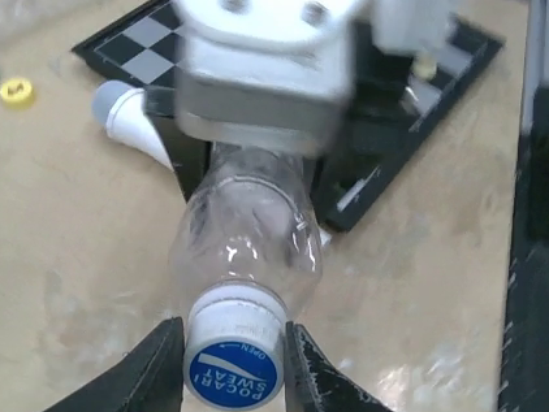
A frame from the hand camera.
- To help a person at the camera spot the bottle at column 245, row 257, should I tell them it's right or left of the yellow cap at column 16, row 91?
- right
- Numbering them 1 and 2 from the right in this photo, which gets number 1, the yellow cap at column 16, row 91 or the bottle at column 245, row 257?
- the bottle
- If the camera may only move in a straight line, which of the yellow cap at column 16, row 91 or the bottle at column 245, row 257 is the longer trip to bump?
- the yellow cap
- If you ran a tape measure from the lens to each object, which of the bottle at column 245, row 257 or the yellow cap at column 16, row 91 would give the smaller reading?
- the bottle
